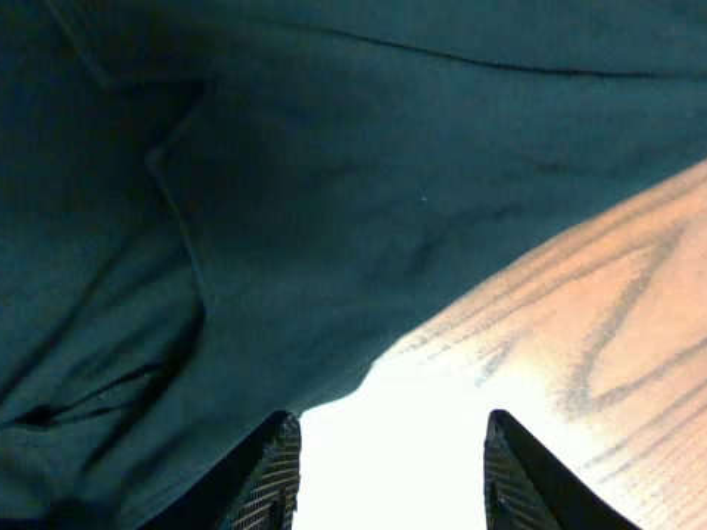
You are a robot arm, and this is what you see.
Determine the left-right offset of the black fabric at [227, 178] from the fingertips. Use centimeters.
Approximately 6.8 cm to the left.
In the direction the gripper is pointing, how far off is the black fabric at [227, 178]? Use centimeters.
Still 13.4 cm.
